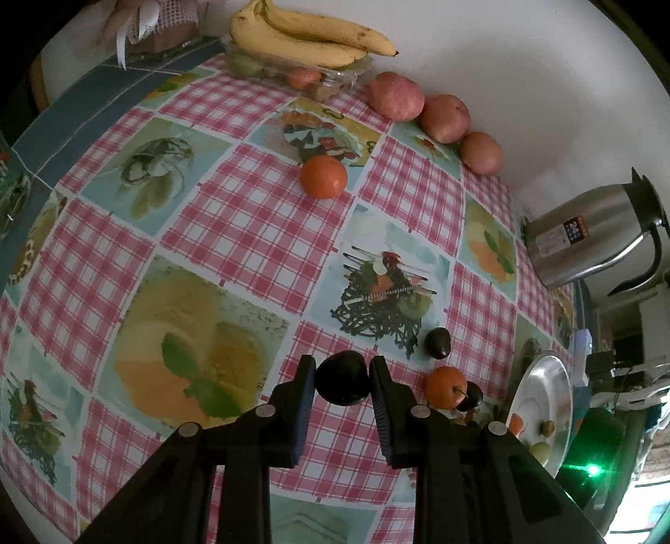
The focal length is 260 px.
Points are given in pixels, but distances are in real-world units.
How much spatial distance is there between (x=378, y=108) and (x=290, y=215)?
8.35 inches

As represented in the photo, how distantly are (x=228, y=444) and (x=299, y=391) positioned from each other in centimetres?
3.3

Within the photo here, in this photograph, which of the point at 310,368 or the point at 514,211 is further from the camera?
the point at 514,211

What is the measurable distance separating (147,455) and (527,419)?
40.3 cm

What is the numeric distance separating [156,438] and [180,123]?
0.906ft

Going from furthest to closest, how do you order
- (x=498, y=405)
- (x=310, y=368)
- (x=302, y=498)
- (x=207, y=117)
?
1. (x=498, y=405)
2. (x=207, y=117)
3. (x=302, y=498)
4. (x=310, y=368)

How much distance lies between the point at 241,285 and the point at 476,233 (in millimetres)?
266

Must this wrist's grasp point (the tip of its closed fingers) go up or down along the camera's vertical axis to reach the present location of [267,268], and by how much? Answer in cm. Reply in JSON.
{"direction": "up", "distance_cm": 5.3}

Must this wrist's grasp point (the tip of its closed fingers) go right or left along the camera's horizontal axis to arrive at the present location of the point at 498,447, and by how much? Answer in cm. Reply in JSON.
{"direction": "right", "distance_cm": 4.8}

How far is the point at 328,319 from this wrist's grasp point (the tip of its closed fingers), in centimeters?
5.8

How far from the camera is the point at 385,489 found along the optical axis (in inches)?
6.40

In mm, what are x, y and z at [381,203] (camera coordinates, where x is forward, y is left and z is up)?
(232, -40, 86)

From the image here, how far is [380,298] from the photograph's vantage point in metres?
0.205

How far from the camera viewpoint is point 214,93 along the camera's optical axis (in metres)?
0.201

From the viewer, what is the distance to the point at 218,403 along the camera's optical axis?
143 mm

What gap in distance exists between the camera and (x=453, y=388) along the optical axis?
17.6cm

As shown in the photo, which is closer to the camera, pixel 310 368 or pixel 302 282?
pixel 310 368

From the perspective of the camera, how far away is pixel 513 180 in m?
0.356

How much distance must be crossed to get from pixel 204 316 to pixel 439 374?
17.8cm

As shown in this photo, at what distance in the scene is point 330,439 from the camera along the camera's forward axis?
0.162m

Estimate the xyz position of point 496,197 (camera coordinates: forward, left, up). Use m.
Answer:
(0.330, -0.247, 0.152)

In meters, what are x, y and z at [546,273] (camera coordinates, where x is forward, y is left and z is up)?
(0.311, -0.330, 0.034)

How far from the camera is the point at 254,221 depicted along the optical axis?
18.4cm

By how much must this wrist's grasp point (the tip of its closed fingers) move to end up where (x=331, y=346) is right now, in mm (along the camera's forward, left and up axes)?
(50, 5, -2)

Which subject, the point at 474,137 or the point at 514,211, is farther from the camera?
the point at 514,211

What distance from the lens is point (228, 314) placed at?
0.160 meters

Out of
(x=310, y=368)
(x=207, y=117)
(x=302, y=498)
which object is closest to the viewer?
(x=310, y=368)
